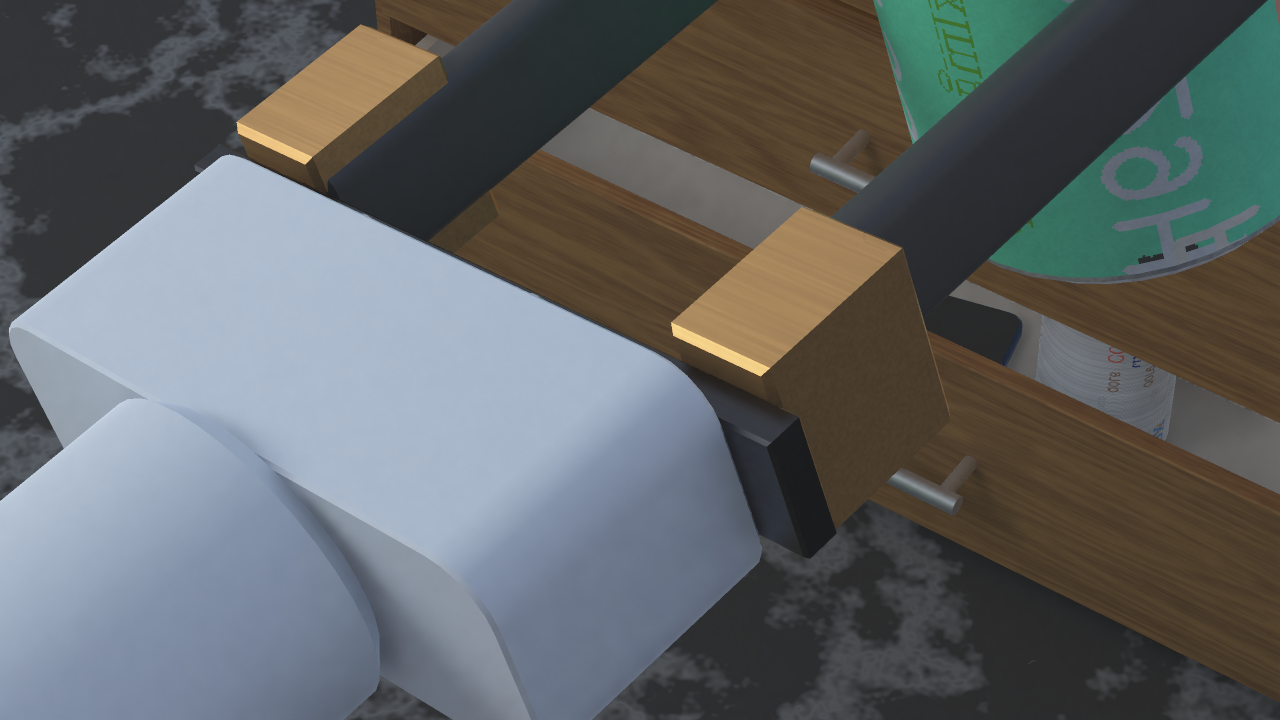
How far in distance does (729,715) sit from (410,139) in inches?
49.96

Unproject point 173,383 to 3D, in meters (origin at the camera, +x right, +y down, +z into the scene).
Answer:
(-0.059, 0.003, 0.431)

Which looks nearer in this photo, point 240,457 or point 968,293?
point 240,457

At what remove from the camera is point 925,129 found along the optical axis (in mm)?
515

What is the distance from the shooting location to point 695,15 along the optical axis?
50.9 cm

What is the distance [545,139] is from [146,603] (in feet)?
0.40

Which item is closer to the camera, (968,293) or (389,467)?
(389,467)

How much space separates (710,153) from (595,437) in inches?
54.35

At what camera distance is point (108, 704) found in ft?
1.30

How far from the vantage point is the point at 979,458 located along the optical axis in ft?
5.69

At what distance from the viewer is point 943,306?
1.90 metres

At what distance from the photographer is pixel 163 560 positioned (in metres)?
0.40

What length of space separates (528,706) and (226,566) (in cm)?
4.0

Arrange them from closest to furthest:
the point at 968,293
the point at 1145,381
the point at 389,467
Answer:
the point at 389,467 → the point at 1145,381 → the point at 968,293

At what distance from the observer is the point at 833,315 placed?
41.3cm

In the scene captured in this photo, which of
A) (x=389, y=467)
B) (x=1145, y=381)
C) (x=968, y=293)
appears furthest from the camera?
(x=968, y=293)

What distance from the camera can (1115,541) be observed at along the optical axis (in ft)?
5.61

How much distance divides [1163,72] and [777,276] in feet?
0.25

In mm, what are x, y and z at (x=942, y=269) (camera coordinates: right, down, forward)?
(40, -12, 443)

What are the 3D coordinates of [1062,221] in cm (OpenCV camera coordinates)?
(6.3, -2.1, 50.7)

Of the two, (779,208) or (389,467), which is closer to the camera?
(389,467)

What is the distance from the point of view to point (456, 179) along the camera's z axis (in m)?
0.48

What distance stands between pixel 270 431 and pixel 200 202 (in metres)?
0.05
